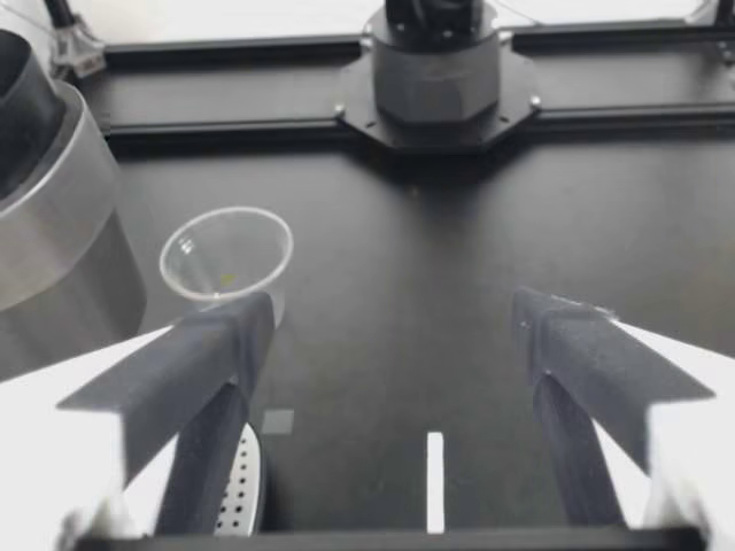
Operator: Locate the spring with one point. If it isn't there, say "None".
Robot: None
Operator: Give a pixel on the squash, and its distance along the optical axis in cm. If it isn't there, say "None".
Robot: None
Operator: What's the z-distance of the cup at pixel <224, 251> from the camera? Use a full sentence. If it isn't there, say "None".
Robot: The picture puts the cup at pixel <224, 251> at a depth of 56.1 cm.
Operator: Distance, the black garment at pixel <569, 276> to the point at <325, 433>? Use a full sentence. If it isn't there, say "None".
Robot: None
